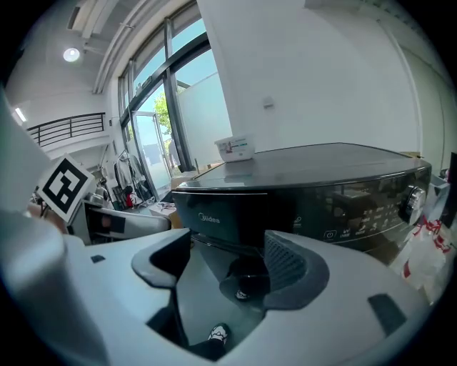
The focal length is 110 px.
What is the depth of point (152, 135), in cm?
244.7
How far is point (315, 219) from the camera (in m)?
0.107
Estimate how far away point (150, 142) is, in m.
2.409
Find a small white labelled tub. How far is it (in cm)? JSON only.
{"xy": [235, 149], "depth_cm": 38.9}
